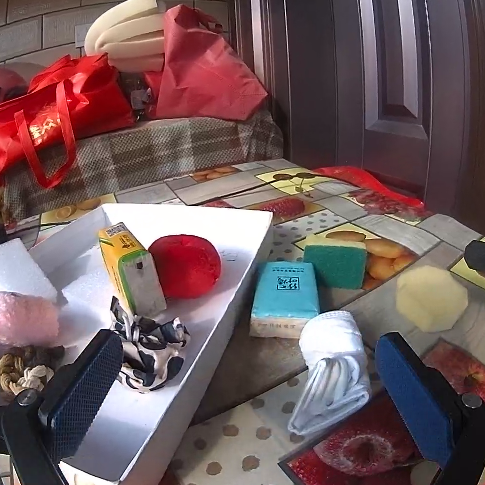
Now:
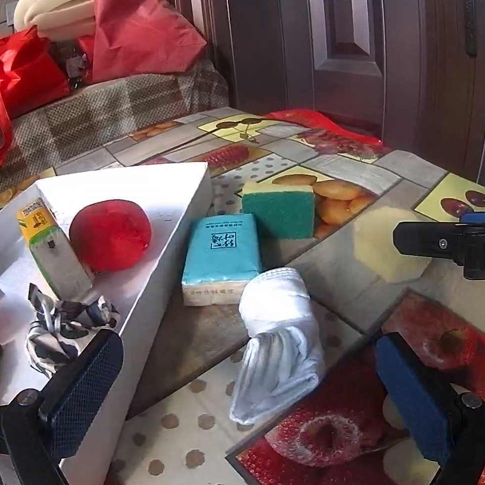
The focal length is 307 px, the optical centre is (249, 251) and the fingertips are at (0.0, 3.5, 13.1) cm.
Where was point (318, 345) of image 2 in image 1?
[366, 374]
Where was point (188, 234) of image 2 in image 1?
[256, 274]
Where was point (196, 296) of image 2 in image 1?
[262, 328]
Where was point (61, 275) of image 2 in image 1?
[142, 294]
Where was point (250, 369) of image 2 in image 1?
[314, 387]
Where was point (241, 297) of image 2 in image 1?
[301, 332]
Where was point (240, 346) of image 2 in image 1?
[296, 373]
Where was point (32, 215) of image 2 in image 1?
[117, 236]
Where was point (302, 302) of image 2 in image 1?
[356, 339]
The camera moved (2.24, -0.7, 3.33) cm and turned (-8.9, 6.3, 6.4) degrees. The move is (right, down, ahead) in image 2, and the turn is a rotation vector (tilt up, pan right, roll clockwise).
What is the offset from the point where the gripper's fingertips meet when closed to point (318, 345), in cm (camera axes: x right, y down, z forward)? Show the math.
Same point in image 1: (366, 374)
Lens distortion: too large to triangulate
Depth by eye ~ 14.2 cm
Right of the camera ~ 3.4 cm
Down from the camera ~ 4.6 cm
Offset = (right, down, depth) - fingertips = (3.4, 4.6, 14.2) - (0.0, 3.5, 13.1) = (3.4, 1.1, 1.1) cm
Between the fingers? maybe
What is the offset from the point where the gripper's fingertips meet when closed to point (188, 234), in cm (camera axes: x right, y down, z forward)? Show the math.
Same point in image 1: (256, 274)
Lens distortion: small
Corrected for the turn = (256, 274) rotated by (8.9, -6.3, -6.4) degrees = (222, 227)
Shift in x = 222 - 188 = 34 px
Pixels from centre = 222 - 249 = -27 px
Depth = (focal length * move right - pixels from centre * move ahead) / shift = (307 * 2.24 - (-27) * 3.33) / 34 = (687.68 - (-89.91)) / 34 = 777.59 / 34 = 22.9 cm
Right of the camera = (x - centre x) * depth / focal length = (188 - 249) * 22.9 / 307 = -4.6 cm
Down from the camera = (y - centre y) * depth / focal length = (234 - 251) * 22.9 / 307 = -1.3 cm
Offset = (right, down, depth) - fingertips = (-4.6, -1.3, 22.9) - (0.0, 3.5, 13.1) = (-4.6, -4.8, 9.8) cm
Between the fingers? no
